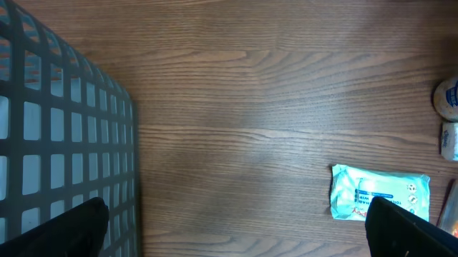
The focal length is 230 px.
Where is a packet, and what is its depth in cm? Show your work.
Position in the image: (360, 184)
Opposite edges: (331, 191), (429, 196)
Apparent size = √((429 - 331)² + (196 - 191)²) = 98 px
Real size ≈ 12.6 cm
Depth = focal length × real size / apparent size = 230 × 12.6 / 98 = 29.6 cm
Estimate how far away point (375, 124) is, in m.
0.339
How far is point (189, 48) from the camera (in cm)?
37.3
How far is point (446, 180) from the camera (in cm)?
32.4
